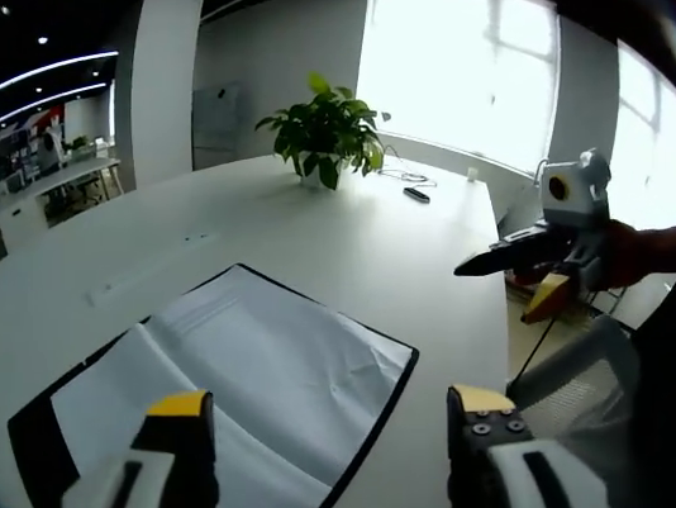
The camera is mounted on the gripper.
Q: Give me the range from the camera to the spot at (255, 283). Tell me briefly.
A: Seen from the camera, the spot at (255, 283) lies at a depth of 38 cm.
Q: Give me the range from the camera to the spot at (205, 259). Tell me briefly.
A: Seen from the camera, the spot at (205, 259) lies at a depth of 44 cm.
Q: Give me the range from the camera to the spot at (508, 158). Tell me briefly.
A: Seen from the camera, the spot at (508, 158) lies at a depth of 187 cm.
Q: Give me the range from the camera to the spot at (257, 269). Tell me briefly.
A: Seen from the camera, the spot at (257, 269) lies at a depth of 43 cm.
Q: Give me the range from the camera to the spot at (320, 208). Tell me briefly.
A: Seen from the camera, the spot at (320, 208) lies at a depth of 70 cm.
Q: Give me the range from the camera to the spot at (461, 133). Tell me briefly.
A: Seen from the camera, the spot at (461, 133) lies at a depth of 196 cm.
